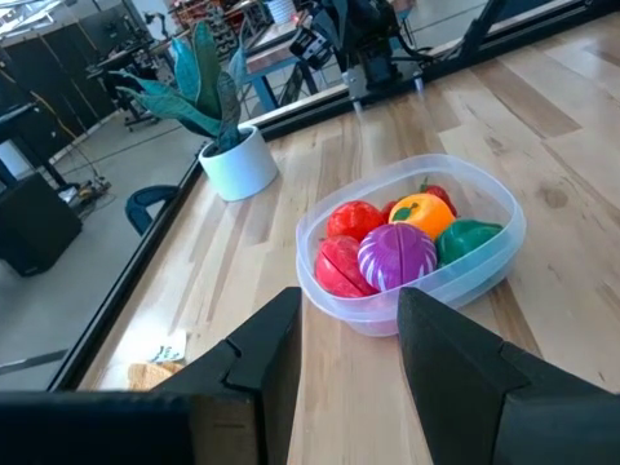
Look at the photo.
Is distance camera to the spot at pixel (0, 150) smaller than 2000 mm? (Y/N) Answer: N
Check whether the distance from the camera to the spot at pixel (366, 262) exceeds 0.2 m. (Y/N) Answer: Y
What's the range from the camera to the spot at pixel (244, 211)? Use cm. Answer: 57.9 cm
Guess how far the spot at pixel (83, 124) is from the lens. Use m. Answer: 4.876 m
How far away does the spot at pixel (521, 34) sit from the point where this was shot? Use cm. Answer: 66.1 cm
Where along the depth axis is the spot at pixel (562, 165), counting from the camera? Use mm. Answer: 381 mm
